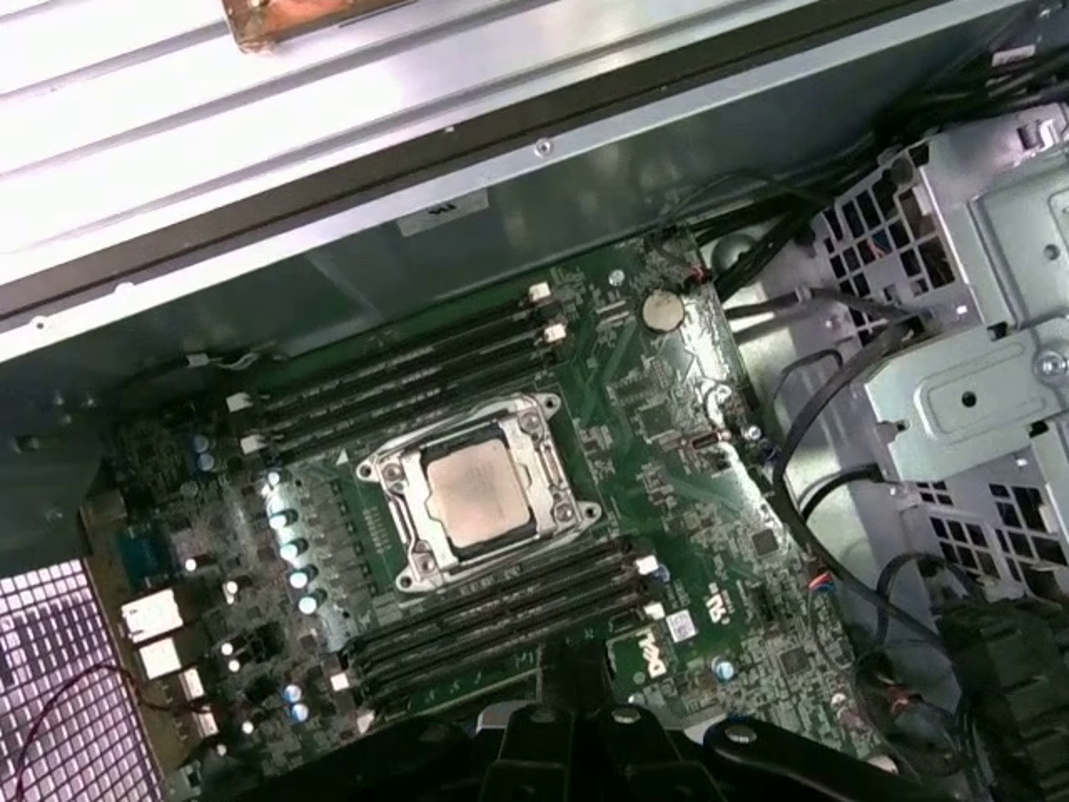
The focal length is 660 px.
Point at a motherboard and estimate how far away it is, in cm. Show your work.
Location: (354, 538)
Edge pixels: (155, 686), (760, 494)
Size in pixels = sqrt((760 - 155)^2 + (686 - 494)^2) = 635 px
True size: about 29.4 cm
Depth = focal length * true size / size in pixels = 660 * 29.4 / 635 = 30.6 cm
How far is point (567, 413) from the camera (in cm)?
32.3
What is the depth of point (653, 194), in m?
0.268
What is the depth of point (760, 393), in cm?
33.8
